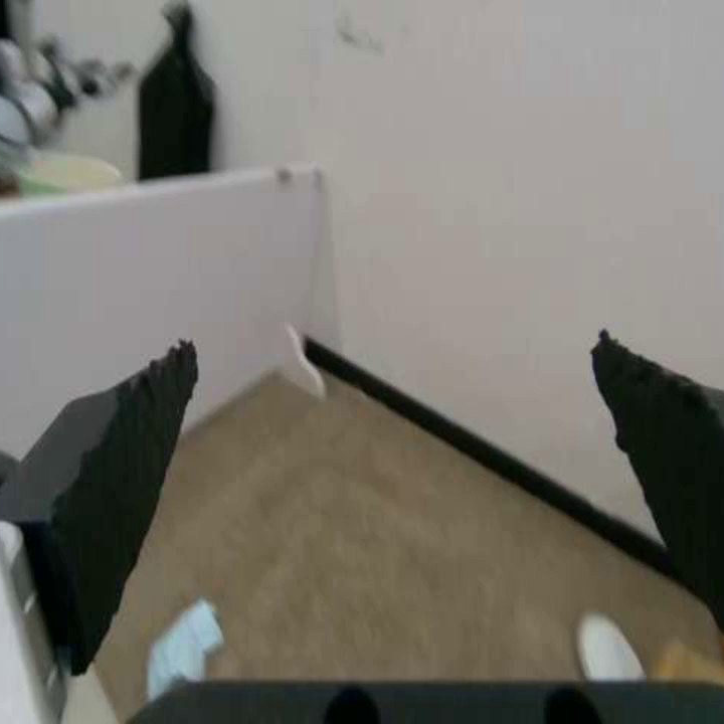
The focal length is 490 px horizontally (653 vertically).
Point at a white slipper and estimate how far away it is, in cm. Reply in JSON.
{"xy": [606, 655], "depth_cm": 84.5}
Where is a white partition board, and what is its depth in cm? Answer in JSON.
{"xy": [20, 308], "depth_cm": 67.3}
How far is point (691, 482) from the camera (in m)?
0.094
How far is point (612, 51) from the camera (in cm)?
92.9
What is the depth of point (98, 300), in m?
0.778
